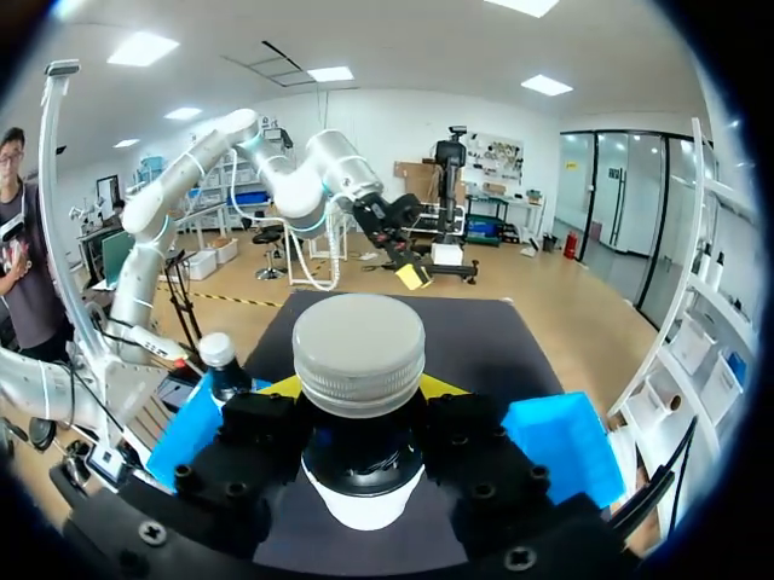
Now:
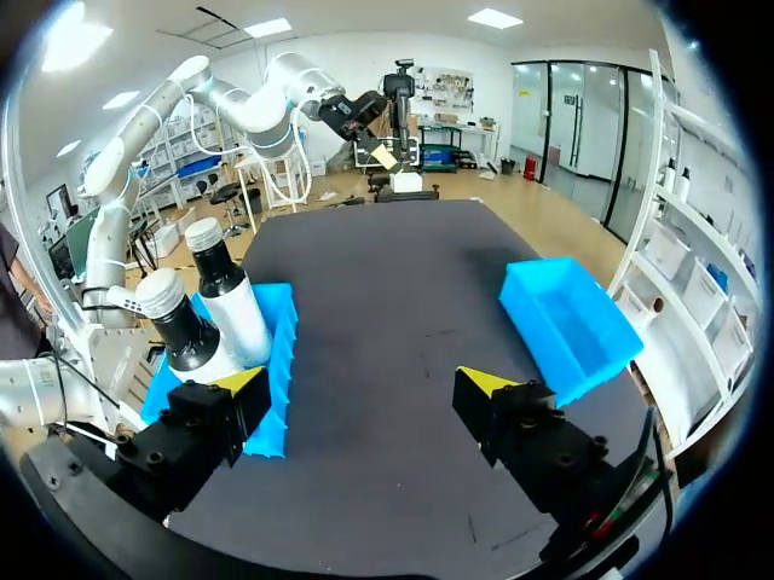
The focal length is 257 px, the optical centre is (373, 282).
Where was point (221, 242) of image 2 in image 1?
[232, 361]
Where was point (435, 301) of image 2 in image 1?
hidden
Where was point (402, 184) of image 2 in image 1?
[442, 255]
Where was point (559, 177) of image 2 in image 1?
[598, 254]
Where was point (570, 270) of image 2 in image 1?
[577, 402]
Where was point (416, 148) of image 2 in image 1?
[462, 217]
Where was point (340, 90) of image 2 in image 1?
[377, 186]
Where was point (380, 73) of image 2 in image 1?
[434, 136]
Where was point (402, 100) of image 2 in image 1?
[452, 170]
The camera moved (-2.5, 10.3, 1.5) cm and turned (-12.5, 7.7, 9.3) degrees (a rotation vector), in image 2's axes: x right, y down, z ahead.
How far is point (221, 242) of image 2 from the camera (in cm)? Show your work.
Same point in image 1: (232, 361)
Lens distortion: too large to triangulate
Depth by eye ≈ 22.5 cm
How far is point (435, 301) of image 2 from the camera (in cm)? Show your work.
Same point in image 1: hidden, so can't triangulate
Depth by eye ≈ 41.1 cm
